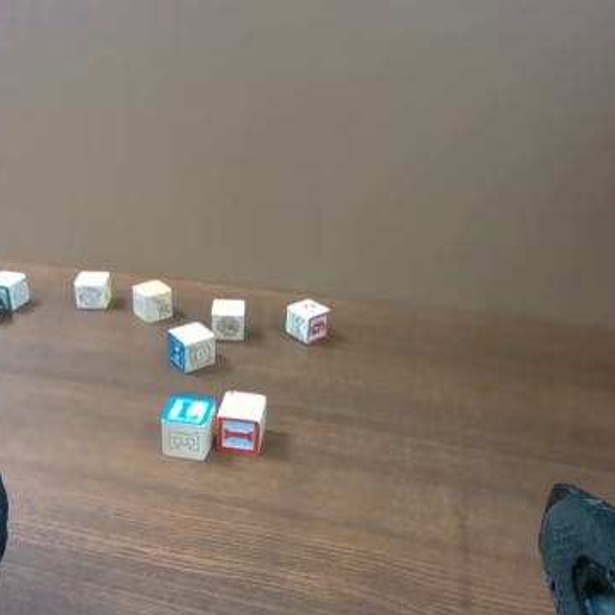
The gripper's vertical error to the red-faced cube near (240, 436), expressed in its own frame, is 16.9cm down.
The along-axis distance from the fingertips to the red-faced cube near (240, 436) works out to 23.8cm.
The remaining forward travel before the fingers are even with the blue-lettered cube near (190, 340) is 34.1cm.
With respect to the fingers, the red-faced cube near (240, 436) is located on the left.
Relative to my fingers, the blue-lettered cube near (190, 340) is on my left.
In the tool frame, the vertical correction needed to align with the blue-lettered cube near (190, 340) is 14.9cm down.
